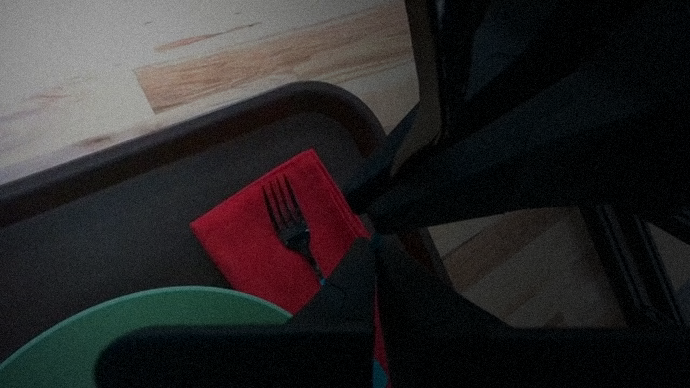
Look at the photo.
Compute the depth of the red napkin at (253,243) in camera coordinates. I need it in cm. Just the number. 27.5
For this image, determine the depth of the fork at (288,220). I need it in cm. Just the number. 28.5
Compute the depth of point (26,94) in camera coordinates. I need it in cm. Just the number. 23.7
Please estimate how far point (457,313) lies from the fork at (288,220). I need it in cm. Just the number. 23.3
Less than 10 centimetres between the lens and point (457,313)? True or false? true
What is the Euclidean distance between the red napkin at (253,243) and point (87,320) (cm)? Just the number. 11.3
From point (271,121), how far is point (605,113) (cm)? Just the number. 25.2
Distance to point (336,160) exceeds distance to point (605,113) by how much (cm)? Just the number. 24.0
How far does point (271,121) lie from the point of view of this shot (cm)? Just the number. 28.9
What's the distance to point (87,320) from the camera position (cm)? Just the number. 21.0
